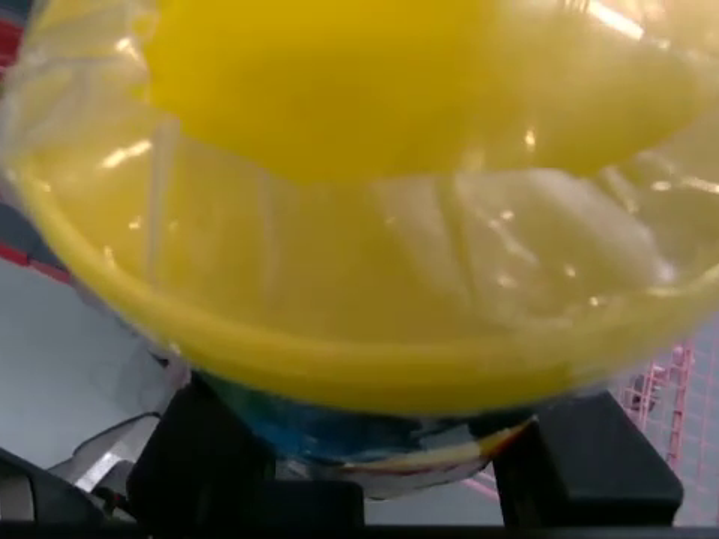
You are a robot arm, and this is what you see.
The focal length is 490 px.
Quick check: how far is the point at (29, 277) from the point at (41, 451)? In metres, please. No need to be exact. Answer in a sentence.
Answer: The distance of the point at (29, 277) from the point at (41, 451) is about 0.44 m.
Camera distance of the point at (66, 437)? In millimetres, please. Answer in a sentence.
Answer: Measured from the camera, the point at (66, 437) is 1113 mm away.
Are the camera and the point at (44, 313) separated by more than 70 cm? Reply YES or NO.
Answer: YES
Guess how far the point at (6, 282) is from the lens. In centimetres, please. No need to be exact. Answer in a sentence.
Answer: In this image, the depth of the point at (6, 282) is roughly 123 cm.
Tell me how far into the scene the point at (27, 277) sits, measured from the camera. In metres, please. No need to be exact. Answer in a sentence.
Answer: Measured from the camera, the point at (27, 277) is 1.23 m away.
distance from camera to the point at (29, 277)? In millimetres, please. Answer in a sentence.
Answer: The point at (29, 277) sits 1232 mm from the camera.
